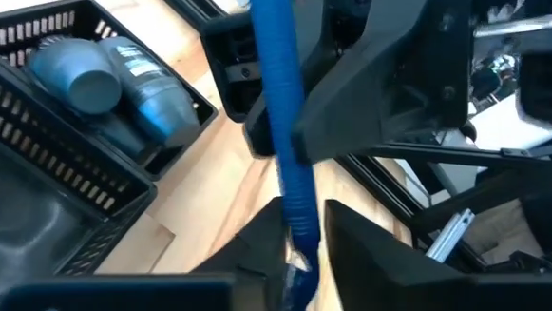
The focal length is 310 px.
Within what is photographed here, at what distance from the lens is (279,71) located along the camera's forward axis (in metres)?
0.087

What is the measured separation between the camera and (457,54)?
11.0 centimetres

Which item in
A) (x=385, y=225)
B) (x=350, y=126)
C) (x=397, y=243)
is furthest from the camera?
(x=385, y=225)

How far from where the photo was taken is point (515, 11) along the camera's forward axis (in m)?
0.114

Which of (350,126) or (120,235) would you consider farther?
(120,235)

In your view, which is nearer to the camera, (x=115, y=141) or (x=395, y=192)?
(x=115, y=141)

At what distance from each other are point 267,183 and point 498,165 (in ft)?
1.196

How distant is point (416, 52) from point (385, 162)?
549mm

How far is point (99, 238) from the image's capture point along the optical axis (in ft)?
0.707

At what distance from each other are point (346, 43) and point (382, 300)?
12.0 cm

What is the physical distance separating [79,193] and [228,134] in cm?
19.2

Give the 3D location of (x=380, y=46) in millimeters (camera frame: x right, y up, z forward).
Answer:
(36, 37, 104)

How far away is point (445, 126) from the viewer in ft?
0.397

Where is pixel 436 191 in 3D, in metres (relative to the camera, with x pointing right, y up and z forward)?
(0.361, -0.081, 0.685)

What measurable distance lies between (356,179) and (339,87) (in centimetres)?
46.3

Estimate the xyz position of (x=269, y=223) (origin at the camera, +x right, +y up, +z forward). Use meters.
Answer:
(-0.002, -0.018, 0.083)

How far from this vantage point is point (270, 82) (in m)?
0.088

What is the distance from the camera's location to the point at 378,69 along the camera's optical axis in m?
0.105

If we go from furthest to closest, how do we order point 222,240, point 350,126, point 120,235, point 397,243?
point 222,240, point 120,235, point 350,126, point 397,243

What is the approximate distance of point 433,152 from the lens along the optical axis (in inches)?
18.69

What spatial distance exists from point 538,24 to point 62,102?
0.832 feet

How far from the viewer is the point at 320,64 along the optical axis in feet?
0.416

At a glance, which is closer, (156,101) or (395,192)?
(156,101)
